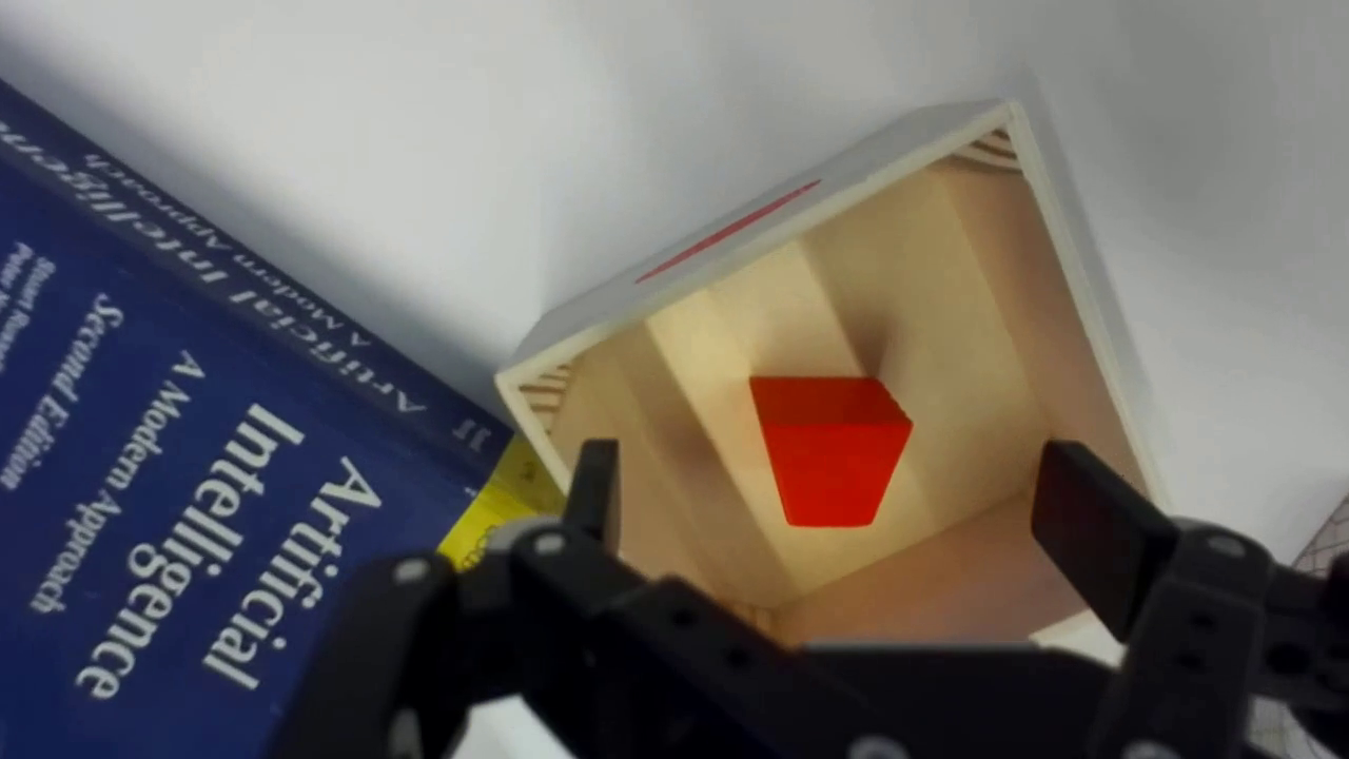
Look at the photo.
1. Before the grasp: does the red-orange block fit within a 2cm grip aperture?
no
2. Now find how far the small open wooden box at pixel (927, 264) is from the red-orange block at pixel (832, 464).
6.9cm
3. What's the depth of the small open wooden box in this frame?
23.5cm
